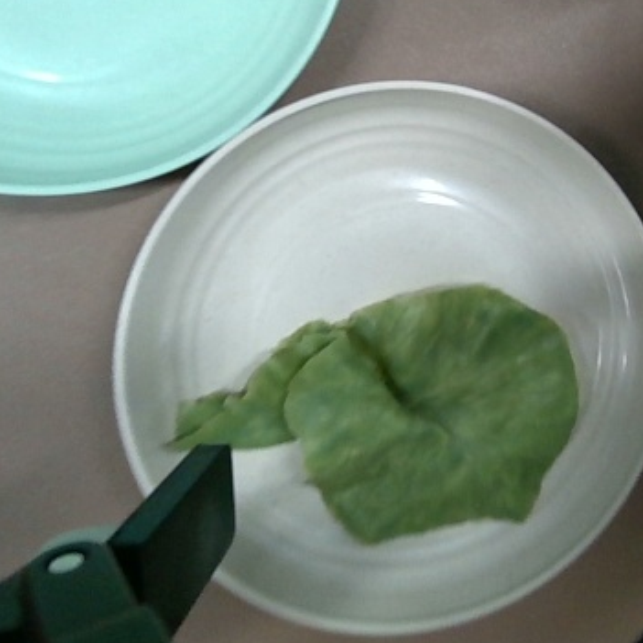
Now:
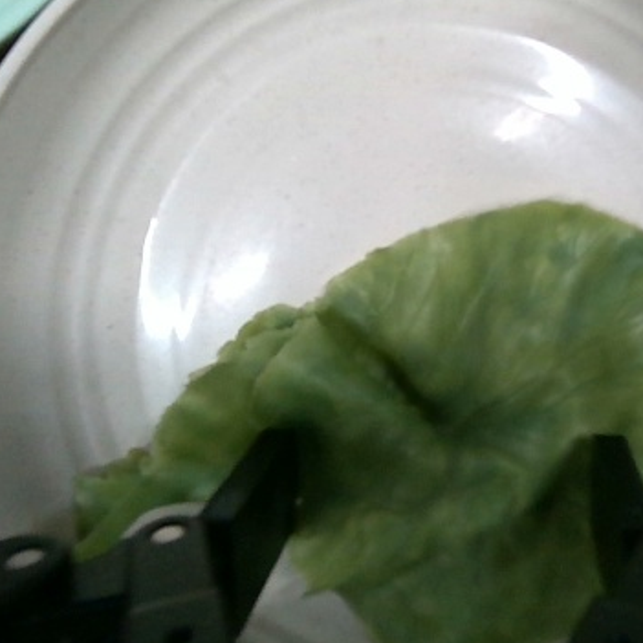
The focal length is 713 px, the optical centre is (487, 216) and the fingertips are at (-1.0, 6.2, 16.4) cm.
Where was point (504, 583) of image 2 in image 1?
[423, 495]
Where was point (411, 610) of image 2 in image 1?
[363, 503]
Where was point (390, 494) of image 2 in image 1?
[370, 438]
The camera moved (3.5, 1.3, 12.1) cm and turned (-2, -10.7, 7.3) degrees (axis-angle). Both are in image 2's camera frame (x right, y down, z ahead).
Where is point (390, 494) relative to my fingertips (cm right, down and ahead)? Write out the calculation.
Match in image 1: (370, 438)
Lens distortion: small
Corrected for the turn = (370, 438) rotated by (2, 10.7, -7.3) degrees = (531, 413)
Shift in x = 531 - 390 = 141 px
Pixels from centre = 531 - 487 = 44 px
Depth = (focal length · move right - pixels from centre · move ahead) / shift = (713 · 3.5 - 44 · 12.1) / 141 = (2495.5 - 532.4) / 141 = 1963.1 / 141 = 13.9 cm
Right of the camera = (x - centre x) · depth / focal length = (390 - 487) · 13.9 / 713 = -1.9 cm
Down from the camera = (y - centre y) · depth / focal length = (494 - 216) · 13.9 / 713 = 5.4 cm
Offset = (right, down, depth) - fingertips = (-1.9, 5.4, 13.9) - (-1.0, 6.2, 16.4) = (-0.9, -0.8, -2.5) cm
Between the fingers? yes
